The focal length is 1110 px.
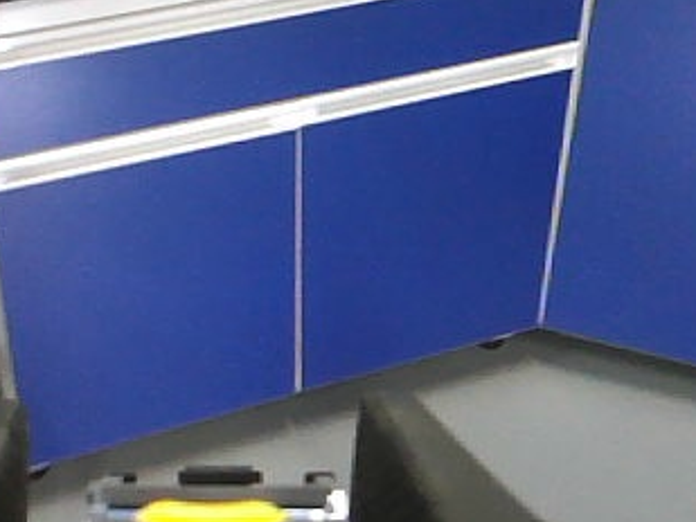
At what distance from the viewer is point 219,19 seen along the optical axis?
3.999ft

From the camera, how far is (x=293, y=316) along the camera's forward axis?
1.52m

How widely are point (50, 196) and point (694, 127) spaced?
828mm

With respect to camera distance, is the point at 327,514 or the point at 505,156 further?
the point at 505,156

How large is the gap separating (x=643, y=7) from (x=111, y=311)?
762 millimetres

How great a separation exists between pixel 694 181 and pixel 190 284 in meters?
0.68

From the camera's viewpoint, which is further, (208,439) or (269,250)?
(208,439)

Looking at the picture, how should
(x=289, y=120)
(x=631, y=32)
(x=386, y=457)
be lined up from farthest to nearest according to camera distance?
(x=631, y=32), (x=289, y=120), (x=386, y=457)

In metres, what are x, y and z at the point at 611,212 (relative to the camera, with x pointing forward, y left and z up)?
(1.615, -0.362, 0.069)

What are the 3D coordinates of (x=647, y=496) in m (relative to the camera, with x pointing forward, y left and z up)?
(1.561, -0.387, -0.307)

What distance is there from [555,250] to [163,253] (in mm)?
614

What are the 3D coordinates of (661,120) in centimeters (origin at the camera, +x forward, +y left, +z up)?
(151.4, -40.2, 18.5)

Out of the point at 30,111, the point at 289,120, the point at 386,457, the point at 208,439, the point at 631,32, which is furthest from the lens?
the point at 208,439

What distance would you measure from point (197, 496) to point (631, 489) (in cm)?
152.5

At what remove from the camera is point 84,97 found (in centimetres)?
119.6

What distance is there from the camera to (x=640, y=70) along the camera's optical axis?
148.4cm

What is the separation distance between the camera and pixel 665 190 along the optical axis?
1568 mm

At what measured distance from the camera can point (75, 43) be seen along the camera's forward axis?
1.16 metres

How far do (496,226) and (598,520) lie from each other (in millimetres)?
406

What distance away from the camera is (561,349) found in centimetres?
180.3

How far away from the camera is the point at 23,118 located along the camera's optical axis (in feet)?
3.86

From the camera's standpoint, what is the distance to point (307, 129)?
1.36 metres

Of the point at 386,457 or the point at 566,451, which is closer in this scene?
the point at 386,457
